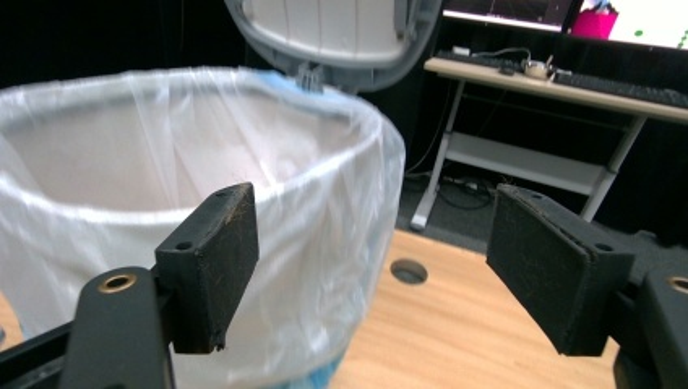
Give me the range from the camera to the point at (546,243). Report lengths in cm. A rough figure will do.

8

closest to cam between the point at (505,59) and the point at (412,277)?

point at (412,277)

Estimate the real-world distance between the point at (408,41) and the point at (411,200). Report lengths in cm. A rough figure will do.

167

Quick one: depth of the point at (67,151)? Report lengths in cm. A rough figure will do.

23

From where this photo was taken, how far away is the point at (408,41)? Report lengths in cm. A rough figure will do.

22

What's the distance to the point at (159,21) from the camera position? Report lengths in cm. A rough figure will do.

136

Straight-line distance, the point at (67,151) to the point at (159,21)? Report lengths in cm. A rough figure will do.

140

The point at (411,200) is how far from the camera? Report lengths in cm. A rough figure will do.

185

